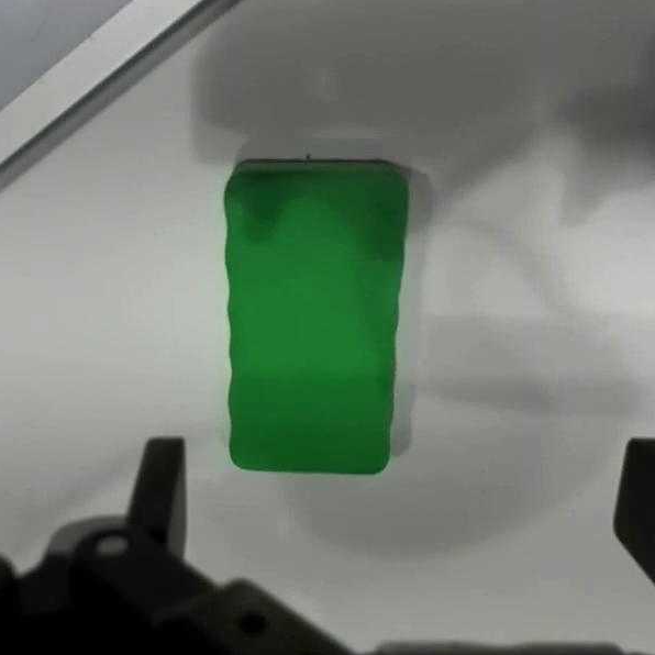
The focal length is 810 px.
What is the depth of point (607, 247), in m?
0.26
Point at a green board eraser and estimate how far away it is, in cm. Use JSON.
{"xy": [317, 212], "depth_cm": 24.0}
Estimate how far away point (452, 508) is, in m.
0.30
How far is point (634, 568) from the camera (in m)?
0.31
